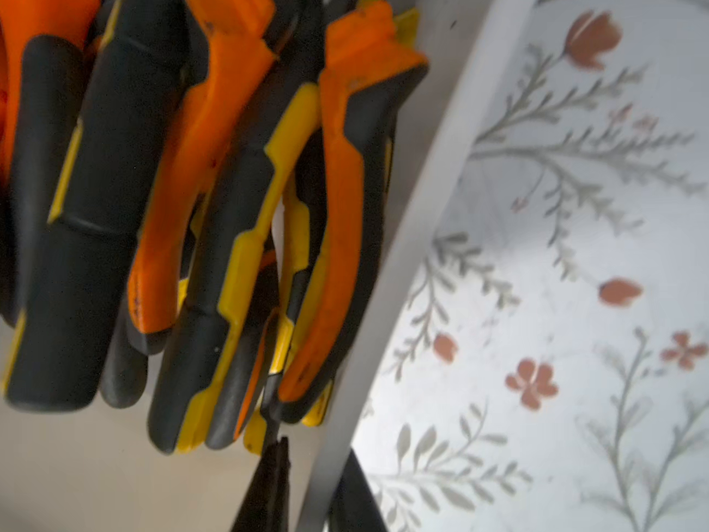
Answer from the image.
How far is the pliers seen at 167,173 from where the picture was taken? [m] It's 0.074 m away.
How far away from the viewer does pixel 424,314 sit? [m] I'd estimate 0.137 m.
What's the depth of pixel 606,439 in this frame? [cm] Roughly 13.8 cm.
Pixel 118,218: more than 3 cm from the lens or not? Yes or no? Yes
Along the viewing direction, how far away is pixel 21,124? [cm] Close to 7.1 cm.
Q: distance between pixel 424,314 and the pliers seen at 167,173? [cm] Roughly 9.6 cm in a straight line.
